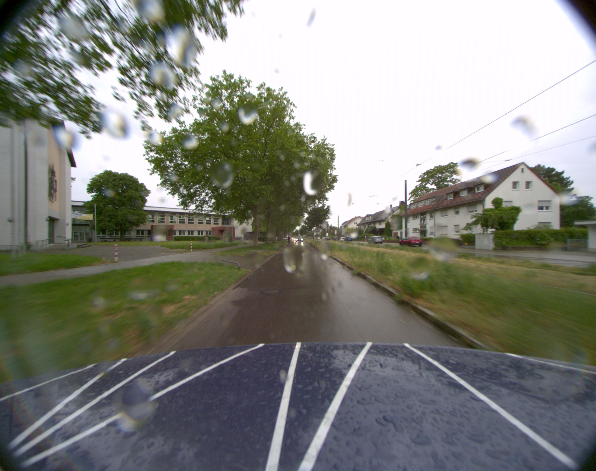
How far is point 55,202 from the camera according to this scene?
2508 cm

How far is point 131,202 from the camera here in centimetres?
4471

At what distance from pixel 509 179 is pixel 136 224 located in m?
65.5

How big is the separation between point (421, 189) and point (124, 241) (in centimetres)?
7809

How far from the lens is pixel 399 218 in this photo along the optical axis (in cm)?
5789

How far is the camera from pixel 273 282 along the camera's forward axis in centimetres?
773

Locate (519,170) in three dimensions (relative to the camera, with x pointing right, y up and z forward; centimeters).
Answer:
(2885, 882, 2739)

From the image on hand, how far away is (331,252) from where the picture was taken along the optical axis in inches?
659

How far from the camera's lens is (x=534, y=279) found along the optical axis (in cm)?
722

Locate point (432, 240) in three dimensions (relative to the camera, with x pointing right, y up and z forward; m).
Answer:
(19.84, -0.38, 31.10)

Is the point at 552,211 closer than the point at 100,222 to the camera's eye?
Yes

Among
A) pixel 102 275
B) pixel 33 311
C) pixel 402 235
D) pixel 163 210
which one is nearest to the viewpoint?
pixel 33 311

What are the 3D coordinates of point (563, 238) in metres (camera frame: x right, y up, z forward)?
(25.88, -0.06, 20.52)

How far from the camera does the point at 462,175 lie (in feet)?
200

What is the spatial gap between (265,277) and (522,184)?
3694 cm

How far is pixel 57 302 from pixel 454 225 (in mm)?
41380

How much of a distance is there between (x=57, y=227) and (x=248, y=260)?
100ft

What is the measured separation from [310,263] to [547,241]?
76.4 ft

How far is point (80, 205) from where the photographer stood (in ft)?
153

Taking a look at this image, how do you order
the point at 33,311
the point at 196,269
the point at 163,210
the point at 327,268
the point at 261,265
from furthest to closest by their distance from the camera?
the point at 163,210 > the point at 261,265 > the point at 327,268 > the point at 196,269 > the point at 33,311

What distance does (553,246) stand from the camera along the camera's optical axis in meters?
19.5
